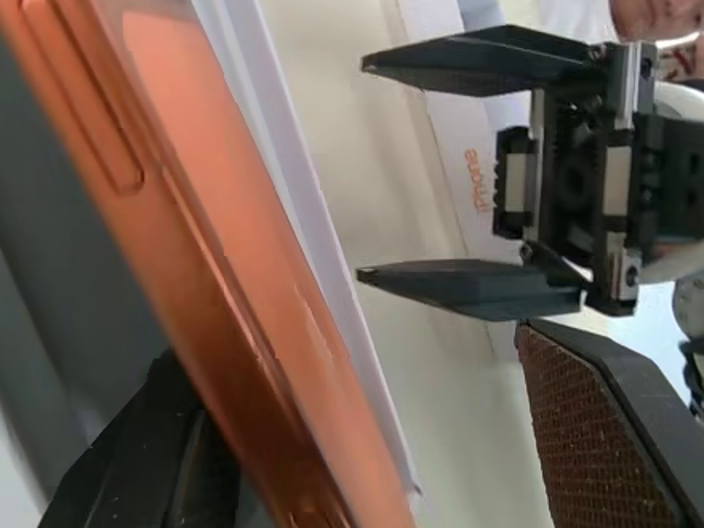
viewer distance to pixel (445, 87): 0.189 m
pixel (472, 287) or pixel (663, 434) farther away: pixel (472, 287)
camera range to pixel (607, 175): 0.180 m
camera depth of pixel (272, 356): 0.064 m
proximity winner pixel (274, 58) vs pixel (204, 362): pixel (204, 362)
straight-line distance pixel (272, 356) to pixel (445, 87): 0.144 m
pixel (663, 434)–pixel (472, 287) distance: 0.109 m
